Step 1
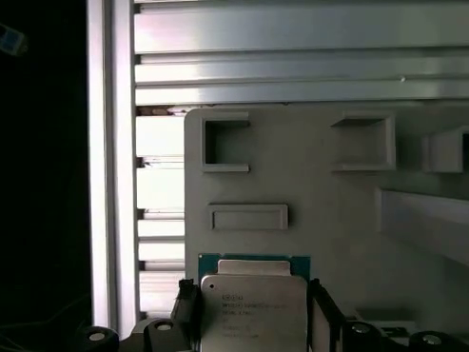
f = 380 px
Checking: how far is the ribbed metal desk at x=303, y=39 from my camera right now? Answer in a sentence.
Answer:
The camera sees the ribbed metal desk at x=303, y=39 at a depth of 11.2 in.
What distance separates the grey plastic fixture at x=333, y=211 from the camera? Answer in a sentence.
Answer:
Along the camera's viewing axis, the grey plastic fixture at x=333, y=211 is 11.0 in out.
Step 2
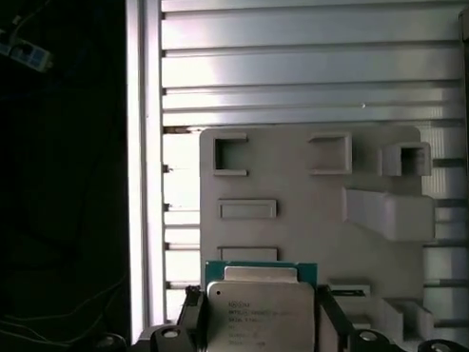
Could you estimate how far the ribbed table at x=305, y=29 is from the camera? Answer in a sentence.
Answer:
Along the camera's viewing axis, the ribbed table at x=305, y=29 is 15.0 in out.
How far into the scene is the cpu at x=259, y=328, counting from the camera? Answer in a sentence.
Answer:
The camera sees the cpu at x=259, y=328 at a depth of 5.7 in.
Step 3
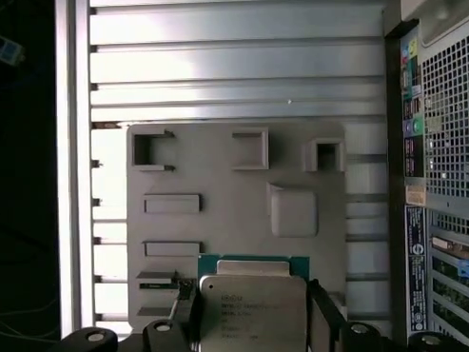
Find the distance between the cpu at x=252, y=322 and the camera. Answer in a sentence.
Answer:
The camera sees the cpu at x=252, y=322 at a depth of 5.9 in.
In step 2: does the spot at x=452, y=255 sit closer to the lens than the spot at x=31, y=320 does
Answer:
yes
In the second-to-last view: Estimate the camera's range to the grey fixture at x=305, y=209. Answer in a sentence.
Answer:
Looking through the camera, the grey fixture at x=305, y=209 is about 14.7 in away.
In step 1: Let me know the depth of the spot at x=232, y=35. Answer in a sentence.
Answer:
The z-distance from the camera to the spot at x=232, y=35 is 11.3 in.
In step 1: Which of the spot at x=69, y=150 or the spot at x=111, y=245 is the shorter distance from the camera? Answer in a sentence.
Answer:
Of the spot at x=69, y=150 and the spot at x=111, y=245, the shallower in depth is the spot at x=111, y=245.
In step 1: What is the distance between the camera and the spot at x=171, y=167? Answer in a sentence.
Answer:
The distance between the camera and the spot at x=171, y=167 comes out to 11.4 in.
